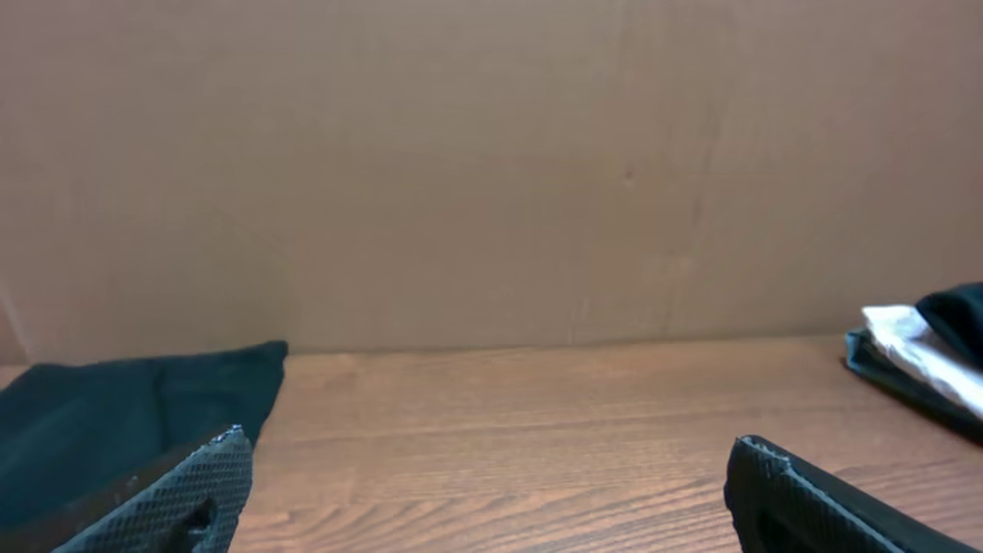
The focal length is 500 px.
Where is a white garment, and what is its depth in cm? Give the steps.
Pixel: (910, 343)
Endpoints: (911, 376), (943, 341)
Size in pixels = √((943 − 911)² + (376 − 341)²) = 47 px
Real size ≈ 5.0 cm
Distance = focal length × real size / size in pixels = 500 × 5.0 / 47 = 53.2 cm
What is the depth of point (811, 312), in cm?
73.4
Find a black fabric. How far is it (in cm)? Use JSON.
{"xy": [97, 417], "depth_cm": 45.9}
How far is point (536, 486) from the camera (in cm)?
44.3
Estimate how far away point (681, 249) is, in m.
0.649
